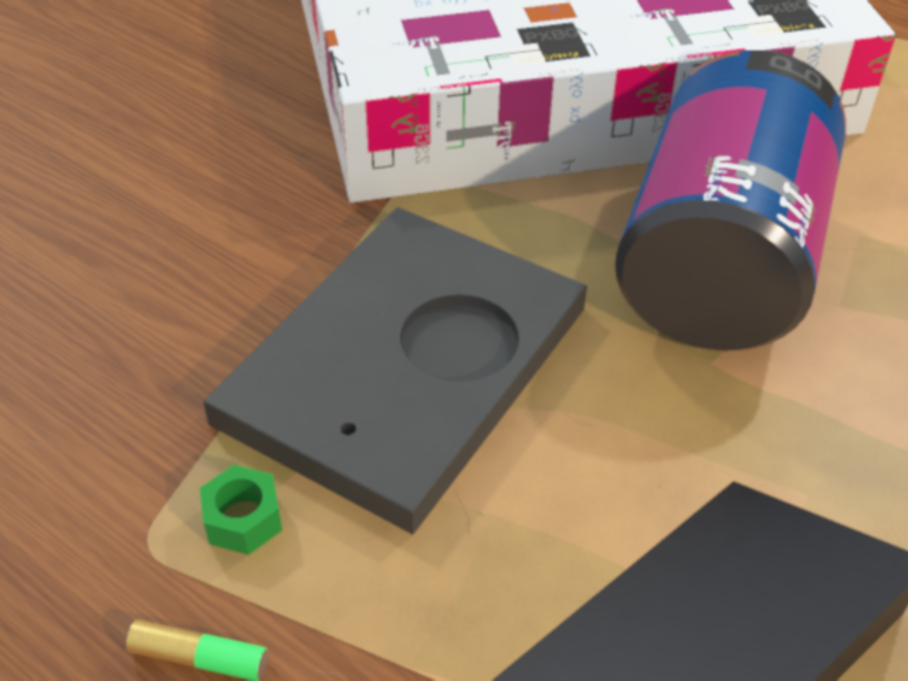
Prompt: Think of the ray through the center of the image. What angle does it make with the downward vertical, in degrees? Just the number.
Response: 43

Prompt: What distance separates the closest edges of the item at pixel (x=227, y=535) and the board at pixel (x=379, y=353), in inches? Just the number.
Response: 0.5

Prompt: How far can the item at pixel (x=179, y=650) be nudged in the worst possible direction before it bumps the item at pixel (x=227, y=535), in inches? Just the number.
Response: 1.3

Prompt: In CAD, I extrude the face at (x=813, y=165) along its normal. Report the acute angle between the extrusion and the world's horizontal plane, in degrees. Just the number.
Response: 46

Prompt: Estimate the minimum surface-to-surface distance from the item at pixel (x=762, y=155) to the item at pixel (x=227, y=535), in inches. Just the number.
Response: 6.0

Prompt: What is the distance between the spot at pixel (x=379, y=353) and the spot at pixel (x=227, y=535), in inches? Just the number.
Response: 3.6

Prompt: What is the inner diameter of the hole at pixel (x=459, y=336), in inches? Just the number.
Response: 1.8

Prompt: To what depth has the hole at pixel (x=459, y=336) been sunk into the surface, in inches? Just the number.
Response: 0.2

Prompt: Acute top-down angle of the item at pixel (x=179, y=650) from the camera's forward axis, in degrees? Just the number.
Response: 78

